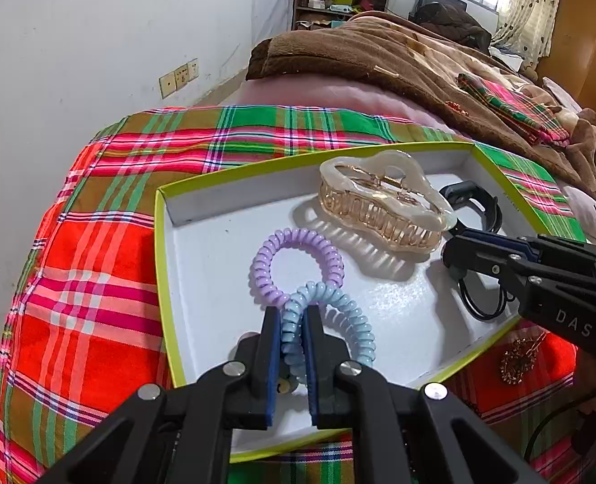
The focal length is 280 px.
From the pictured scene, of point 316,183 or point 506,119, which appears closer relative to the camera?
point 316,183

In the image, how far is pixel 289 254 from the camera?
16.8 centimetres

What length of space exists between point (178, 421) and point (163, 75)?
1125mm

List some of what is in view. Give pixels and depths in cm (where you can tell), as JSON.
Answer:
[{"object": "purple coil tie", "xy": [294, 264]}, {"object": "white tray", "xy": [204, 267], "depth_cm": 15.9}, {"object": "blue coil hair tie", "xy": [342, 316]}]

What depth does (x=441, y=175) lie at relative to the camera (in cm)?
23.2

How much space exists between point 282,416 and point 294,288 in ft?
0.229

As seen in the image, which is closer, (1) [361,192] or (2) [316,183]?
(1) [361,192]

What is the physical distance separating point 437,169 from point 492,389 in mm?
193

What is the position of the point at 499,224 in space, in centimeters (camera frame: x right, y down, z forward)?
(16.2, -1.4, 18.0)

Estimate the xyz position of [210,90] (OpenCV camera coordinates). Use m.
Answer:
(-0.423, -0.744, 1.165)

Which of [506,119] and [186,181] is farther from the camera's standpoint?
[506,119]

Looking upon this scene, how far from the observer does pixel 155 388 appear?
65 millimetres

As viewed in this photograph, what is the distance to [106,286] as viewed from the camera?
13.9cm

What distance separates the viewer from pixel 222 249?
0.550 feet

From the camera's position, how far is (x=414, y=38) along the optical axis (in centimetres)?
74.5

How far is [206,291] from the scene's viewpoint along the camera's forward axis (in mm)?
150

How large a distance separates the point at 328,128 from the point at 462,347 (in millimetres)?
218

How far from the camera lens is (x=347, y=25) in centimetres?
70.2
